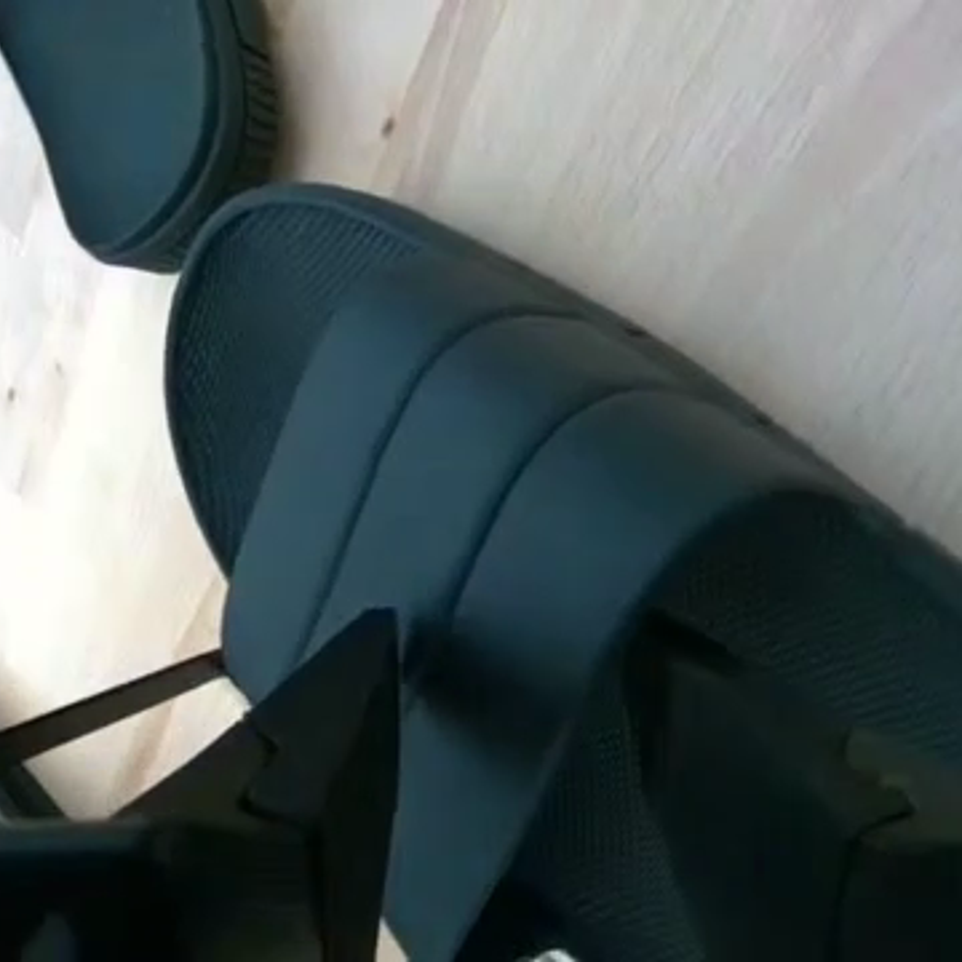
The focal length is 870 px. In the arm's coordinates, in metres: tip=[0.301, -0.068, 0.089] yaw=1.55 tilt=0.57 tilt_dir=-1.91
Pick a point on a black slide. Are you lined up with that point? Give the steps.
Black slide: pixel (140, 70)
Where the gripper would land: (514, 639)
Error right in the image ~ -0.151 m
Error up in the image ~ 0.110 m
Image right, in the arm's axes = (cos(yaw), sin(yaw)) = (cos(1.55), sin(1.55)) = (0.021, 1.000)
Image up, in the arm's axes = (-sin(yaw), cos(yaw)) = (-1.000, 0.021)
Move = error right * image right + error up * image up = -0.151 * (0.021, 1.000) + 0.110 * (-1.000, 0.021) = (-0.113, -0.149) m
New position = tip + move = (0.301, -0.068) + (-0.113, -0.149) = (0.188, -0.217) m
Distance to move = sqrt((-0.113)**2 + (-0.149)**2) = 0.187 m
Lined up (within 0.02 m)? 0.187 >= 0.02, so no
